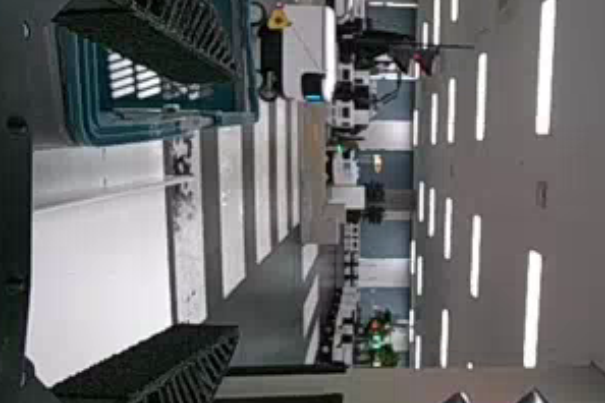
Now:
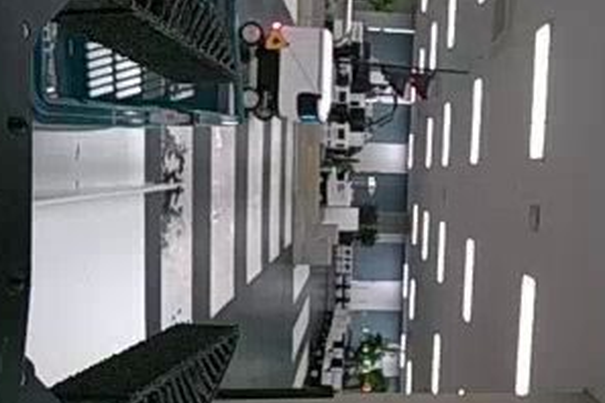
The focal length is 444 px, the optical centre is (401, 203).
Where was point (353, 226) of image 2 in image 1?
[360, 205]
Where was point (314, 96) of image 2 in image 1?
[318, 76]
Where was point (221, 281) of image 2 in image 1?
[232, 262]
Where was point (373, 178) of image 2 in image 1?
[379, 155]
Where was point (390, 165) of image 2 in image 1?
[395, 143]
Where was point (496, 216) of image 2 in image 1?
[502, 193]
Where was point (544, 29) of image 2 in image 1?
[550, 0]
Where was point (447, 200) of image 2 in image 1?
[453, 177]
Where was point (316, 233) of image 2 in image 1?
[324, 212]
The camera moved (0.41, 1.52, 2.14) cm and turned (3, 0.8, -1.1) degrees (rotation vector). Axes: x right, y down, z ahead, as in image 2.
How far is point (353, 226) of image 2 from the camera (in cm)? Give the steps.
Same point in image 1: (360, 205)
Lens distortion: small
With the camera's turn undone = (360, 205) rotated by (-3, -0.8, 1.1) degrees = (353, 227)
Shift in y = 227 - 226 = 1 px, too small to triangulate
Estimated depth ~ 1088.6 cm
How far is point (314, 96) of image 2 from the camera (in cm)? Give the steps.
Same point in image 1: (318, 76)
Lens distortion: small
With the camera's turn undone = (318, 76) rotated by (-3, -0.8, 1.1) degrees = (315, 99)
Shift in y = 99 - 96 = 3 px, too small to triangulate
Estimated depth ~ 355.7 cm
